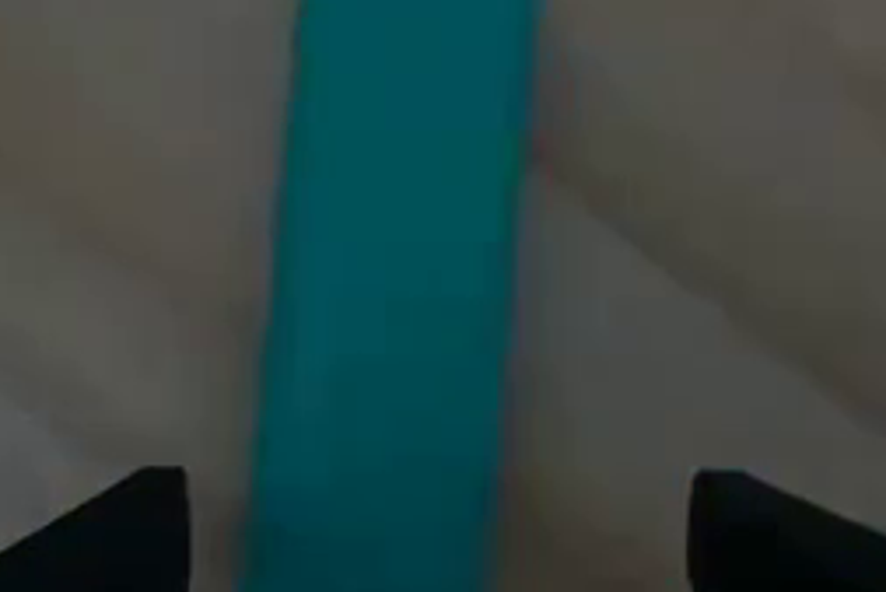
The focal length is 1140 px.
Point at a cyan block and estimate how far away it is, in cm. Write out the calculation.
Pixel: (397, 306)
Endpoints: (273, 296), (513, 320)
Size in pixels = √((513 − 273)² + (320 − 296)²) = 241 px
Real size ≈ 2.5 cm
Depth = focal length × real size / size in pixels = 1140 × 2.5 / 241 = 11.8 cm
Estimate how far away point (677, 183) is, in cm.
12.9
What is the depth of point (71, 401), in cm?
13.3
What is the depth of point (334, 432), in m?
0.117
